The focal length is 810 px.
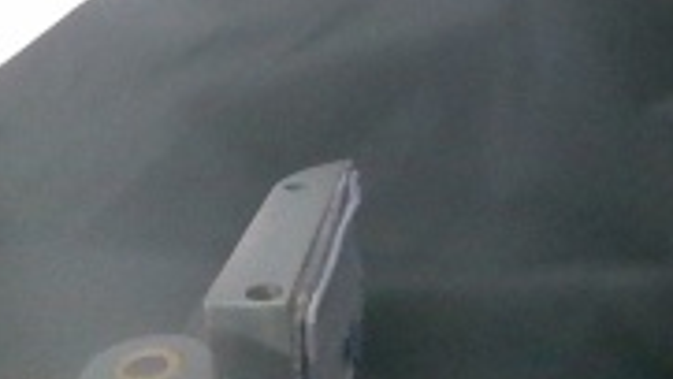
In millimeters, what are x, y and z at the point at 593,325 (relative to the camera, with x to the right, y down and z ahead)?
(45, 24, 138)

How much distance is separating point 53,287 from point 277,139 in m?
0.056

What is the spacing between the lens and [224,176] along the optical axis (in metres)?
0.184

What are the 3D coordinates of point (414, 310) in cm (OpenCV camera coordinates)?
(1.5, 2.3, 15.5)

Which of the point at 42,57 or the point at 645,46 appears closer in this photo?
the point at 645,46

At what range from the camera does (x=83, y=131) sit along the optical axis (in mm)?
196

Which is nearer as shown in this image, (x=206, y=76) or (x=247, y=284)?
(x=247, y=284)

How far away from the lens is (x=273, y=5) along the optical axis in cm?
20.0

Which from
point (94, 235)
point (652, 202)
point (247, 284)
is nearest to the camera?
point (247, 284)

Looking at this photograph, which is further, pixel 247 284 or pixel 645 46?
pixel 645 46

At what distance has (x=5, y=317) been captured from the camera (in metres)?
0.179

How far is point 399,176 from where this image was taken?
172mm

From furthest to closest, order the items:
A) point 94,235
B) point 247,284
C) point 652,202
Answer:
point 94,235, point 652,202, point 247,284

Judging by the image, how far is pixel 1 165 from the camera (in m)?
0.197

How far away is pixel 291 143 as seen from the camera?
18.3 centimetres

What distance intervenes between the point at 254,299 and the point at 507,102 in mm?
110

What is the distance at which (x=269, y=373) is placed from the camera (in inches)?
2.80

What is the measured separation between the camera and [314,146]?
181mm

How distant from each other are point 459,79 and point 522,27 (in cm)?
1.9

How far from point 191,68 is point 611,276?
10.9 cm

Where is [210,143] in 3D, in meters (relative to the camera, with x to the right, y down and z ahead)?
(-0.027, -0.011, 0.187)

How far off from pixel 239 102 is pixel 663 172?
0.095 meters

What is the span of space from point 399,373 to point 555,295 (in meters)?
0.032
